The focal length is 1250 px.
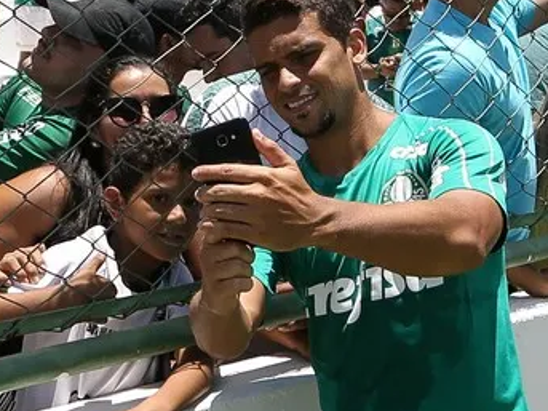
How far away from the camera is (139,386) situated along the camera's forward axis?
2590 millimetres

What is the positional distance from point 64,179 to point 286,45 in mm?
807

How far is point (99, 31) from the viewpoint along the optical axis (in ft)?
10.5

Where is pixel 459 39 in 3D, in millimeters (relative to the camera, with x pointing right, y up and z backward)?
(450, 404, -3036)

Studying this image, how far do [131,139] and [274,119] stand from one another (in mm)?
830

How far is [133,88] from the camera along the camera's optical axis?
2.90m

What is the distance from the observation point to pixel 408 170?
228cm

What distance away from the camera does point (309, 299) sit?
7.88 ft

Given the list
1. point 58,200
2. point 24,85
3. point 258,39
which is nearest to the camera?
point 258,39

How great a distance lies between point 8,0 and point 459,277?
782cm

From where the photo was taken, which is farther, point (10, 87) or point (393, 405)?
point (10, 87)

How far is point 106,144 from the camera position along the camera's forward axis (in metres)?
2.89

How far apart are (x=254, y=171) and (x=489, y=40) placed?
1.42 meters

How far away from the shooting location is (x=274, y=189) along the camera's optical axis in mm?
1858

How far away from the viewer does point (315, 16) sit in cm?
226

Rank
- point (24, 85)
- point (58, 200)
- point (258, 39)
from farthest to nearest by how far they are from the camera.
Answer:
point (24, 85) > point (58, 200) > point (258, 39)

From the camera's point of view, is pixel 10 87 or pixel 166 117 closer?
pixel 166 117

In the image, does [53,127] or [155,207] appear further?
[53,127]

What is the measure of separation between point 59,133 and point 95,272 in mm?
806

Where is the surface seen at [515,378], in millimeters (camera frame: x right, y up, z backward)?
(455, -325, -2379)

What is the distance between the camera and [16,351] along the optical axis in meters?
2.55

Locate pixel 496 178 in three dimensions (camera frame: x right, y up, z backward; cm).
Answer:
(39, 5, -222)

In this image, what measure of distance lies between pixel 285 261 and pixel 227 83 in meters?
1.04
